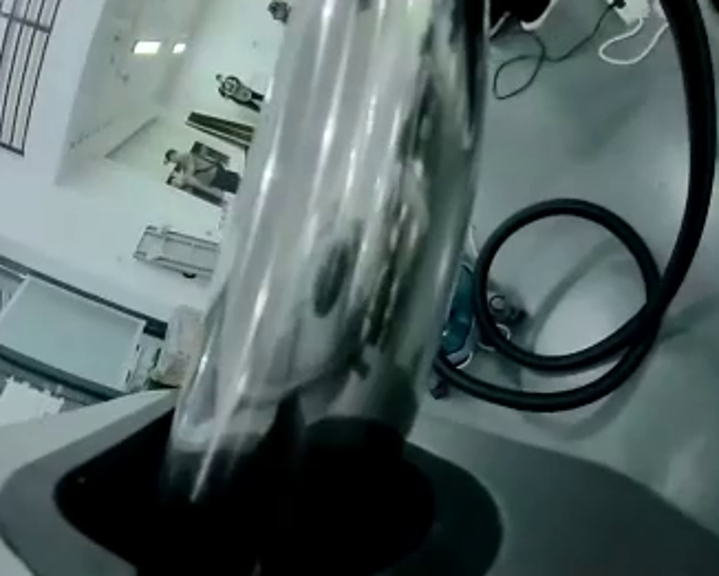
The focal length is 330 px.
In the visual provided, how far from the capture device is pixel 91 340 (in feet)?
7.586

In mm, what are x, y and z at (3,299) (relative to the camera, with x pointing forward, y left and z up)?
(1895, 3080, -235)

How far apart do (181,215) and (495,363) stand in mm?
4177

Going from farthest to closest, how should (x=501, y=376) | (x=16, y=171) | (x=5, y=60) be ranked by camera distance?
(x=16, y=171)
(x=5, y=60)
(x=501, y=376)

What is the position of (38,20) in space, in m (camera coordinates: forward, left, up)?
(1.612, 2.973, 2.641)

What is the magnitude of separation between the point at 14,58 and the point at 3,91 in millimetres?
424

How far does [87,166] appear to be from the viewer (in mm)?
3209

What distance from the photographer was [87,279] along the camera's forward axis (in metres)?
2.391

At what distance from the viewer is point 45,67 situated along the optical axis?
1.884 metres

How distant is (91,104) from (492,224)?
4.237 m

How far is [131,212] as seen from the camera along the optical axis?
3269mm

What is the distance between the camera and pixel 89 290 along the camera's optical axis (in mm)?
2459

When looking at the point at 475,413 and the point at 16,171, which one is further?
the point at 16,171

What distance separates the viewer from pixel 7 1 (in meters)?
1.312

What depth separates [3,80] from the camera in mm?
1775

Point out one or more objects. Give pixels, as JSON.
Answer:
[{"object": "ribbed black hose", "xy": [552, 396]}]

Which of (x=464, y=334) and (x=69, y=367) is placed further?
(x=69, y=367)

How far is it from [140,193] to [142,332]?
2079 mm
